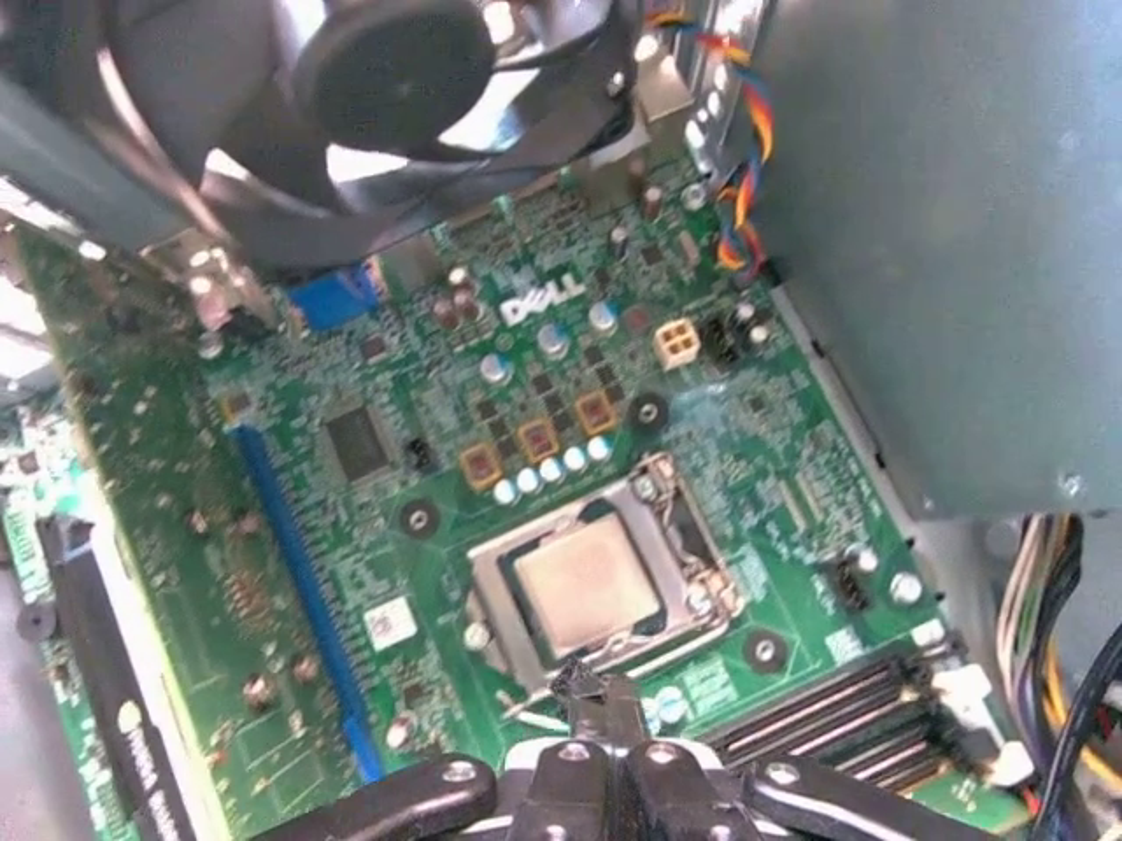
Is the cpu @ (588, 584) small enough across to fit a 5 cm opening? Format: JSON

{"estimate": true}

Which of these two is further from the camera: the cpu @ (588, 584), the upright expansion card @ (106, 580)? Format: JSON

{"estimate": "cpu"}

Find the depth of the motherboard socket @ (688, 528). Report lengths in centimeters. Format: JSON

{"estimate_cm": 20.2}

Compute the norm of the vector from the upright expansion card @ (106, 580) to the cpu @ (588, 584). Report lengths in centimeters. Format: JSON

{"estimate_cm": 11.6}

